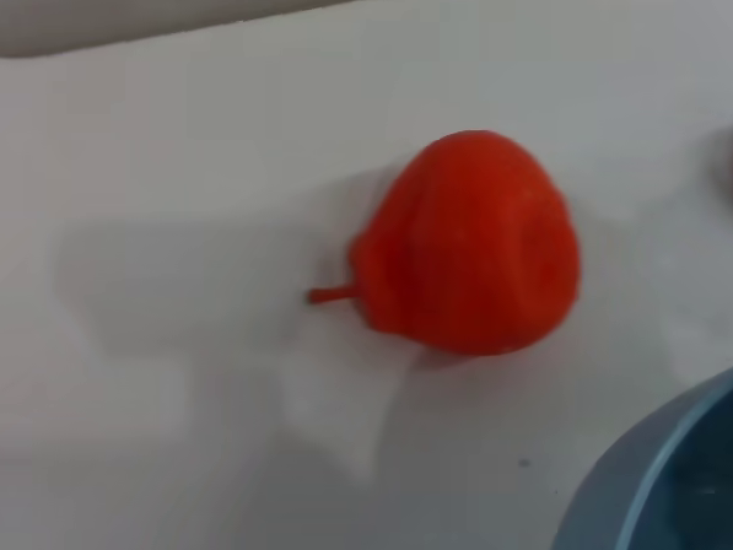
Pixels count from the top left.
What's the depth of the red toy fruit seen at (472, 243) in this frame?
About 252 millimetres
What's the depth of point (464, 454) in this frame?
About 284 millimetres
What's the depth of point (572, 456) in this frame?
About 295 millimetres
What's the depth of point (550, 282) in this frame?
About 249 millimetres
What's the depth of point (410, 413) in this frame?
About 286 millimetres
What's the depth of point (157, 485) in this frame?
About 254 millimetres
please estimate depth for point (95, 306)
About 274 millimetres
